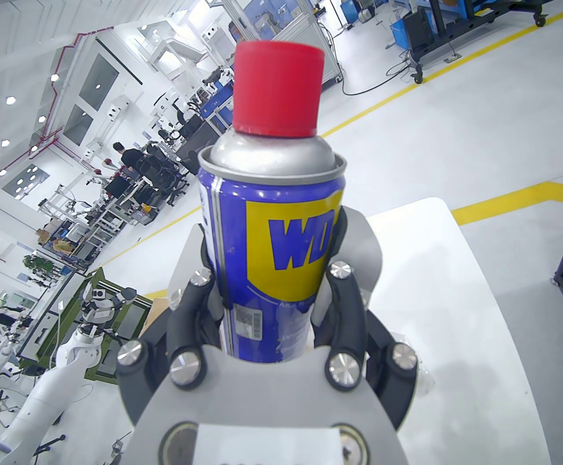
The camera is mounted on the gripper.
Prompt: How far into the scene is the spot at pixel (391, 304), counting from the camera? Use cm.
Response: about 41.4 cm

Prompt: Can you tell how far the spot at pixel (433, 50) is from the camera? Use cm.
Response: about 173.1 cm

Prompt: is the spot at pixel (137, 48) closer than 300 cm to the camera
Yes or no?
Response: no

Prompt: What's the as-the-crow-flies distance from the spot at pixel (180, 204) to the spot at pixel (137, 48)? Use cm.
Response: about 408.2 cm

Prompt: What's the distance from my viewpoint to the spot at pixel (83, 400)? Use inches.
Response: about 81.1 in

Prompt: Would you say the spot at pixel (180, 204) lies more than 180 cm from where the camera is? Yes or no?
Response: yes

